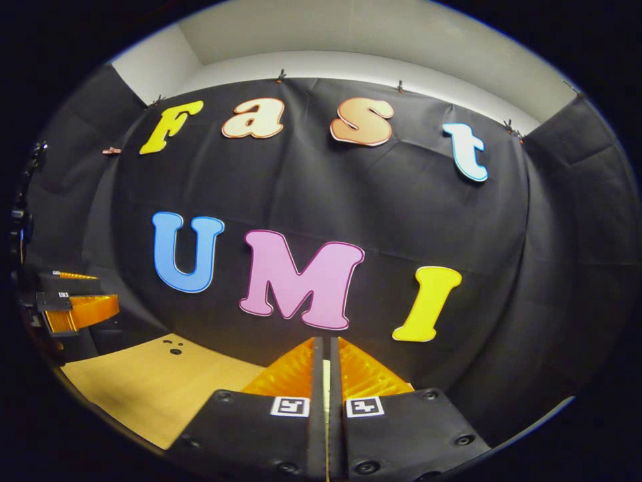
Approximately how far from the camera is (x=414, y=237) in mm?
565

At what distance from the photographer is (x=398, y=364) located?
59.3 centimetres

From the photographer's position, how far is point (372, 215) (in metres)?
0.581

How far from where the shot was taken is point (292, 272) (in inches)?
23.84

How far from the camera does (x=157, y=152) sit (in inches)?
23.01

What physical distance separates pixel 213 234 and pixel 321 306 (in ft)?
1.366

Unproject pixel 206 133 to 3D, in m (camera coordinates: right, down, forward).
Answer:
(-0.415, -0.447, 0.612)

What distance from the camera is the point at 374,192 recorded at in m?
0.579

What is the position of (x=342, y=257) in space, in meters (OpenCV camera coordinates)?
(0.058, 0.051, 0.588)

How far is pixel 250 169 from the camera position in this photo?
61.3 centimetres

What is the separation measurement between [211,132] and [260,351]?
3.019 ft

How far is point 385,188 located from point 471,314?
21.40 inches

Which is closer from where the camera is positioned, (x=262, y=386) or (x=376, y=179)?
(x=262, y=386)

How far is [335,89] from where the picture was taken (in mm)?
596

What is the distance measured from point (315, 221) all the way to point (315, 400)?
0.547 meters

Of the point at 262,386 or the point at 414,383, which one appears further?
the point at 414,383

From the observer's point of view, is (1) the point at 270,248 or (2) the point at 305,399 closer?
(2) the point at 305,399

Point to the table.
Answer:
(152, 388)
